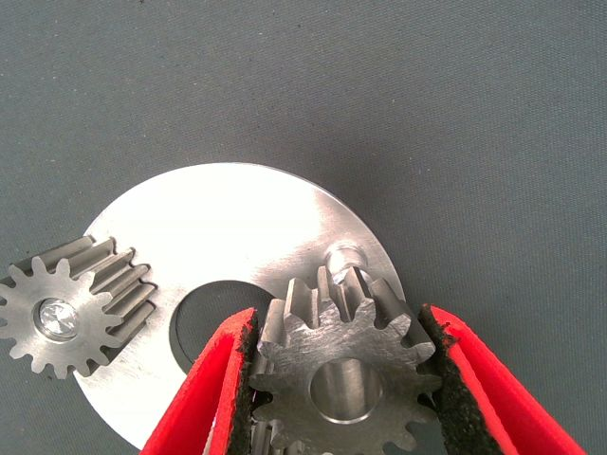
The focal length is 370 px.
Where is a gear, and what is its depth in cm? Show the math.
Position in the image: (74, 299)
Endpoints: (53, 248), (98, 365)
Apparent size = sqrt((98 - 53)^2 + (365 - 248)^2) = 125 px
Actual size ≈ 4.1 cm
Distance = focal length * actual size / apparent size = 370 * 4.1 / 125 = 12.1 cm
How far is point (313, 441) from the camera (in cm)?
8.0
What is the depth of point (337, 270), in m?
0.13
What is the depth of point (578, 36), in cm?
12.5
